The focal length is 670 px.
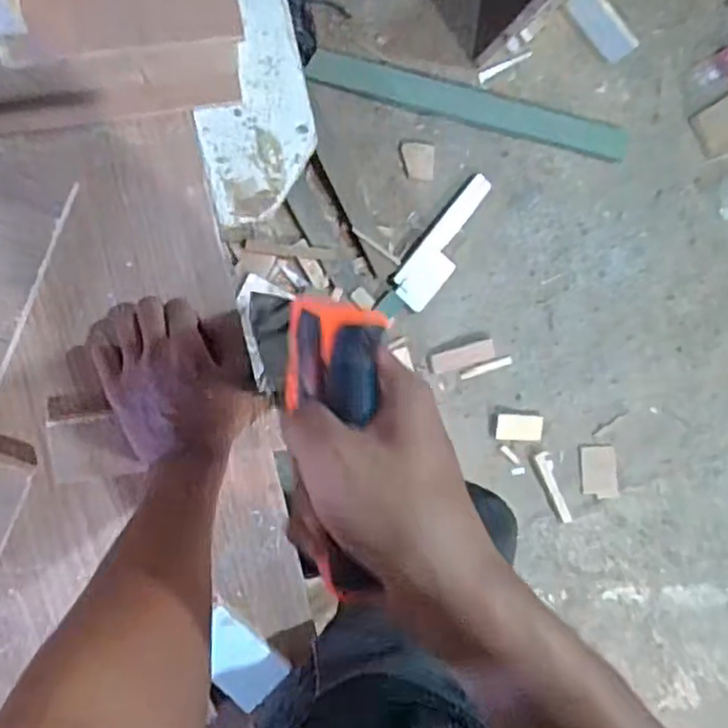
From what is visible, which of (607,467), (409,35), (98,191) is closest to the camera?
(98,191)

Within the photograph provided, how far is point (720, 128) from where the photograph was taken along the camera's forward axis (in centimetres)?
132.6

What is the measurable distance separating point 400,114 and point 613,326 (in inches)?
23.37

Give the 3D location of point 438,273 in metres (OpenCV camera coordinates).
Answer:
(0.141, -0.172, 1.287)

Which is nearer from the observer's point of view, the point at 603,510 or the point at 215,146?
the point at 215,146

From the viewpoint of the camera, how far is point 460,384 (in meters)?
1.329

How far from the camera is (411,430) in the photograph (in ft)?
0.890

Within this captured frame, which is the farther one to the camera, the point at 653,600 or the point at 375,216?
the point at 653,600

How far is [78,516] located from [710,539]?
4.367 ft

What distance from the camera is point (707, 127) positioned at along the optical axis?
132.9cm

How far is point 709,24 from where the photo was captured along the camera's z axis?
1.338 metres

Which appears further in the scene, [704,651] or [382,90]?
[704,651]

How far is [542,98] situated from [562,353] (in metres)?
0.491

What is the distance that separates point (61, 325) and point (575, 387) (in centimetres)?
108.4

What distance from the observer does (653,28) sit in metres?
1.358

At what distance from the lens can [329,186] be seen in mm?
1244

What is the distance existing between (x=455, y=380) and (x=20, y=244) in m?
0.957

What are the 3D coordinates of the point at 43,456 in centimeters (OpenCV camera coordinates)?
(-23.7, 6.8, 49.9)

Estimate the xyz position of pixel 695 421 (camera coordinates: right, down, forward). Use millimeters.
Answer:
(681, 119, 1386)

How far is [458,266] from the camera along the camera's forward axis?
1.294 m

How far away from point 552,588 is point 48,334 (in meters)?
1.163

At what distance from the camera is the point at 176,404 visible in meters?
0.461

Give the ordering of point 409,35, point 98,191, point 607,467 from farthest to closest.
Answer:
1. point 607,467
2. point 409,35
3. point 98,191
